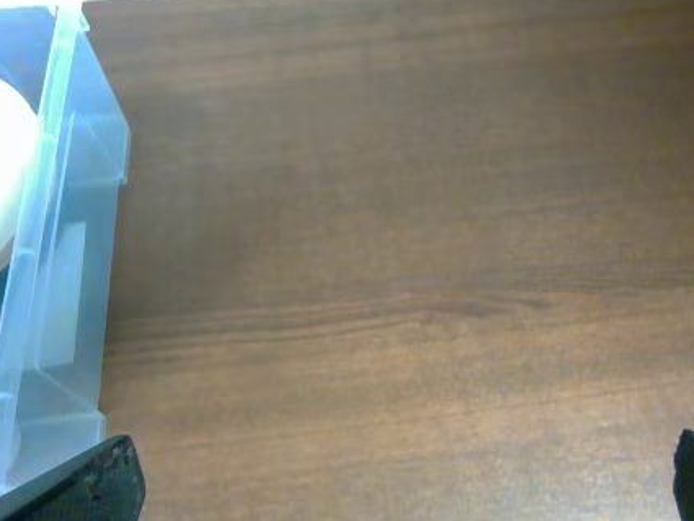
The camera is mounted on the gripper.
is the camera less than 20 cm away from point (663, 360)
No

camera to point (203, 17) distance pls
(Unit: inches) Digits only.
23.1

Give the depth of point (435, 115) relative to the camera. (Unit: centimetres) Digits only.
50.8

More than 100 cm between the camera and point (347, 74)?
No

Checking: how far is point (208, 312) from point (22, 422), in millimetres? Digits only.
162

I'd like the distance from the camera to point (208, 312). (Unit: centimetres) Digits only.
42.8

